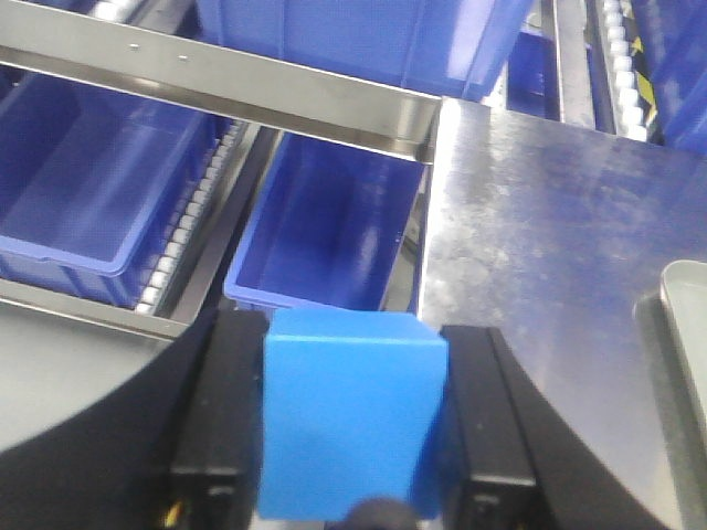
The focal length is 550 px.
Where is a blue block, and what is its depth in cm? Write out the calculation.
Location: (351, 414)
Endpoints: (353, 506), (360, 312)
Span in pixels = √((360 − 353)² + (506 − 312)²) = 194 px
Real span ≈ 3.7 cm
Distance from the camera = focal length × real span / span in pixels = 550 × 3.7 / 194 = 10.5 cm
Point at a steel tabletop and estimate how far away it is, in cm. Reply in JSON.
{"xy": [541, 221], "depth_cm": 43.4}
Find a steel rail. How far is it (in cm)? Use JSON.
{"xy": [222, 77], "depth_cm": 53.7}
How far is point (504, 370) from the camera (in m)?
0.098
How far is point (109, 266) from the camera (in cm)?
82.9
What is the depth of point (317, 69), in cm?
51.3
